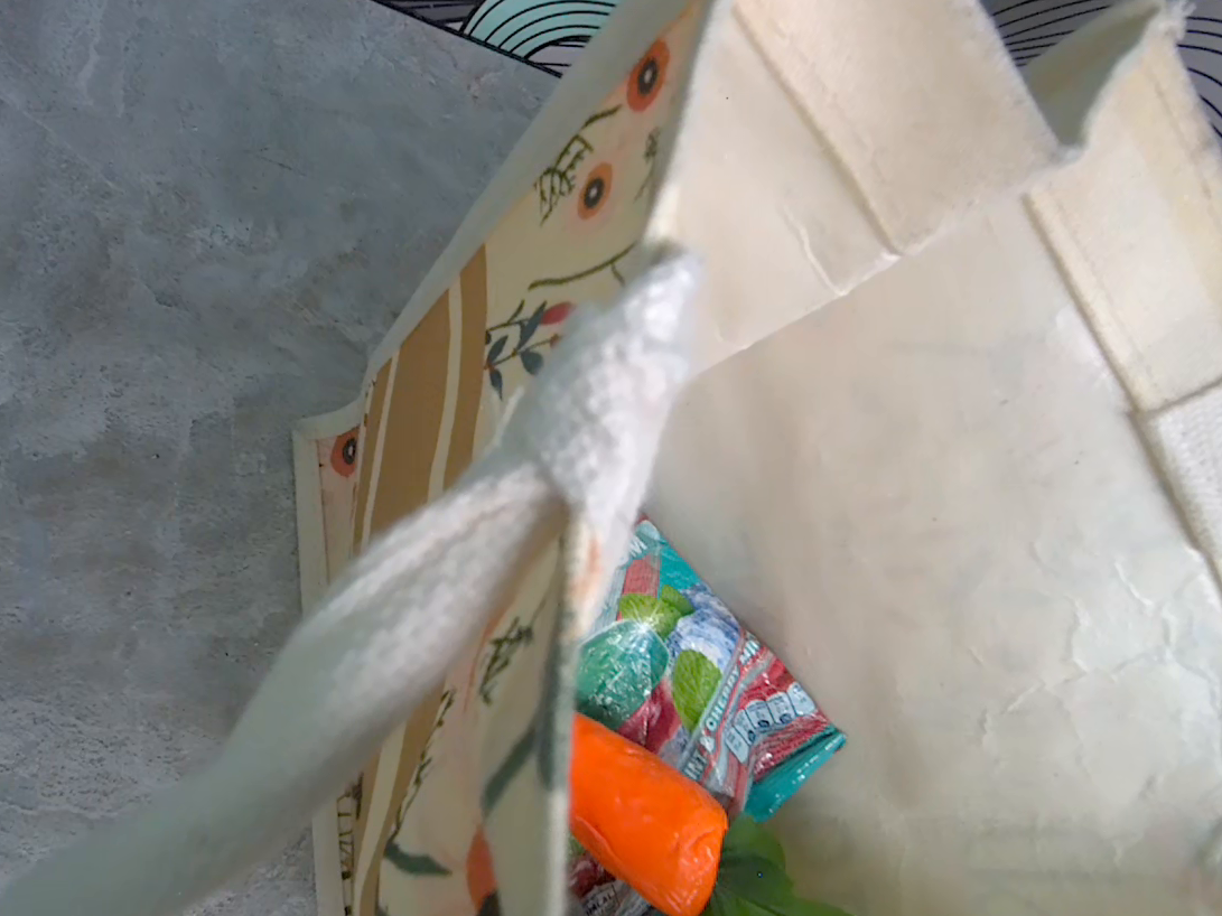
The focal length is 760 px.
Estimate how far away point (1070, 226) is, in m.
0.163
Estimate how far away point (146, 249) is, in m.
0.364
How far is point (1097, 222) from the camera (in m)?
0.161
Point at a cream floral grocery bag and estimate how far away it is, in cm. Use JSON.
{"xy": [1150, 675], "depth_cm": 21.2}
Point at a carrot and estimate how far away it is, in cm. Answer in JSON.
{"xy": [650, 824], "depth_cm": 23.9}
